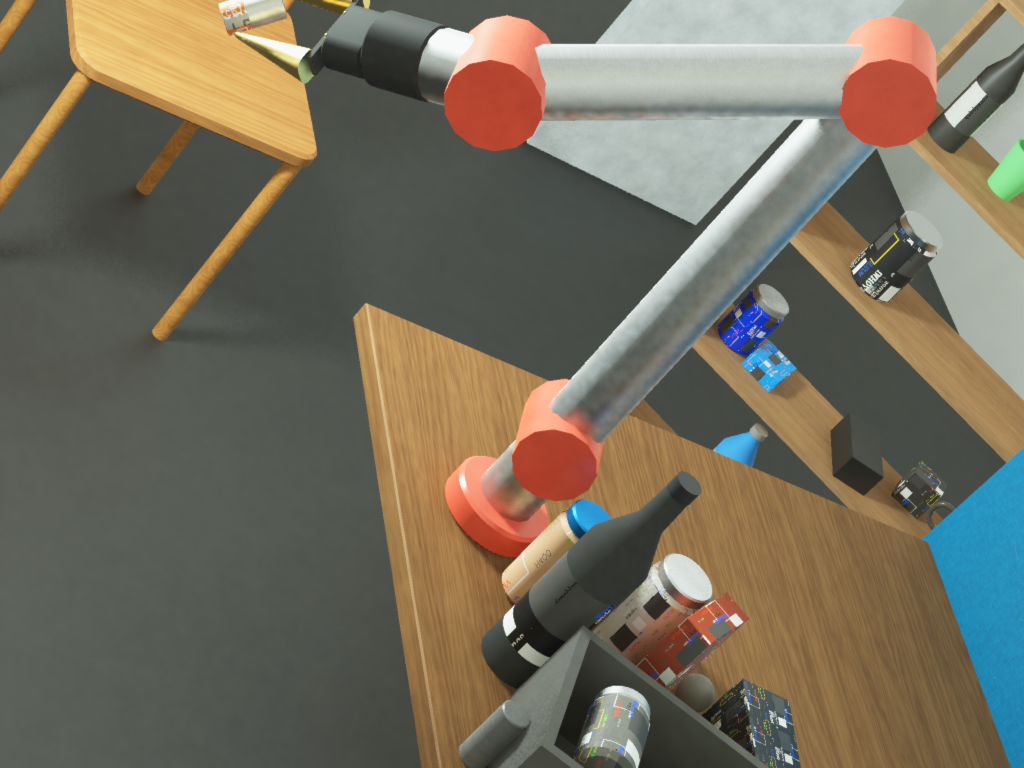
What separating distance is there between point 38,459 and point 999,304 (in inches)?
122.88

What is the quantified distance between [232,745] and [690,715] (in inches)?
49.75

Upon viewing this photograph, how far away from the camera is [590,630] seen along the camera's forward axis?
2.42 meters

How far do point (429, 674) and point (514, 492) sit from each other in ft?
0.88

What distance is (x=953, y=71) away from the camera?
6503mm

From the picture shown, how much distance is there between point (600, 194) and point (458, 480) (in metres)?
2.89

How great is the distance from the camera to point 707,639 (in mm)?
2433

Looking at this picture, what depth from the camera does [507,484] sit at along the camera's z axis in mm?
2580

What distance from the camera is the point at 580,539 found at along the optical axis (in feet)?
7.88

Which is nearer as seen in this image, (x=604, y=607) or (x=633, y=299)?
(x=604, y=607)

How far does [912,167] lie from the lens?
6.51m

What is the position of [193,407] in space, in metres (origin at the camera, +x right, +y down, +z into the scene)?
(-0.533, 0.039, 3.987)

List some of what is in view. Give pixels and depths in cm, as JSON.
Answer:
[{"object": "ball", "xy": [696, 692], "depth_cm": 260.0}, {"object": "battery", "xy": [251, 14], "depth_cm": 234.2}]

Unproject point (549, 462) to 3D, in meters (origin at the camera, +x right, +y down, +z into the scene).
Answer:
(0.040, 0.083, 2.533)

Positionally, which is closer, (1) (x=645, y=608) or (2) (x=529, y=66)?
(2) (x=529, y=66)

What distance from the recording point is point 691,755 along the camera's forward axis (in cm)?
243.1

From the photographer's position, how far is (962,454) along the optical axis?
5.69 m

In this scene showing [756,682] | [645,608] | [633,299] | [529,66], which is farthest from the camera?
[633,299]
